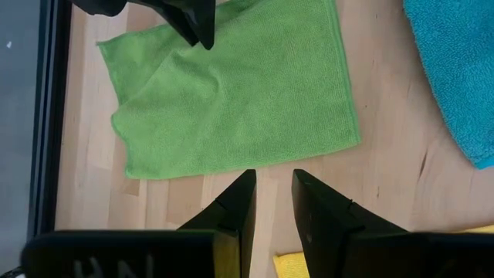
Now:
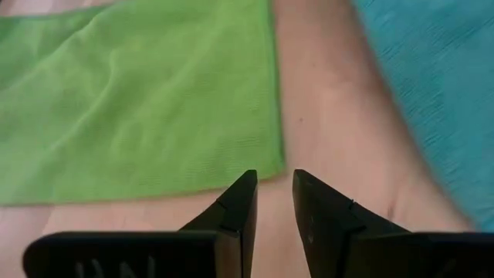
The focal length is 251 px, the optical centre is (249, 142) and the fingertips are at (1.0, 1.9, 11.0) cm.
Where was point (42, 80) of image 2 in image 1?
[161, 87]
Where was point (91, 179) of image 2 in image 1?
[230, 156]
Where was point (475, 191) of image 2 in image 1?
[477, 149]
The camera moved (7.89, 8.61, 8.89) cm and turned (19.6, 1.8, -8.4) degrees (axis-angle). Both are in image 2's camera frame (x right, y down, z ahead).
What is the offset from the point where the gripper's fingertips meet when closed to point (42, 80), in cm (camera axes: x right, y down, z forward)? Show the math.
Same point in image 1: (161, 87)
Lens distortion: small
With the camera's turn undone = (161, 87) rotated by (-19.6, -1.8, 8.4) degrees = (157, 161)
Parallax in x = 157 - 42 = 115 px
Pixels from centre = 157 - 249 = -92 px
Depth = (focal length × move right - pixels from centre × move ahead) / parallax = (251 × 7.89 - (-92) × 8.89) / 115 = (1980.39 - (-817.88)) / 115 = 2798.27 / 115 = 24.3 cm
Right of the camera ≈ -20.3 cm
Down from the camera ≈ -6.0 cm
From the fingertips = (right, down, depth) - fingertips = (-20.3, -6.0, 24.3) - (1.0, 1.9, 11.0) = (-21.3, -7.9, 13.3) cm
Between the fingers? no
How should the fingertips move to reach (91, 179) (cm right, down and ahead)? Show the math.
Same point in image 1: (230, 156)
Lens distortion: small
With the camera's turn undone = (230, 156) rotated by (-19.6, -1.8, 8.4) degrees = (211, 243)
Parallax in x = 211 - 91 = 120 px
Pixels from centre = 211 - 249 = -38 px
Depth = (focal length × move right - pixels from centre × move ahead) / parallax = (251 × 7.89 - (-38) × 8.89) / 120 = (1980.39 - (-337.82)) / 120 = 2318.21 / 120 = 19.3 cm
Right of the camera ≈ -12.3 cm
Down from the camera ≈ 2.9 cm
From the fingertips = (right, down, depth) - fingertips = (-12.3, 2.9, 19.3) - (1.0, 1.9, 11.0) = (-13.3, 1.0, 8.3) cm
Between the fingers? no
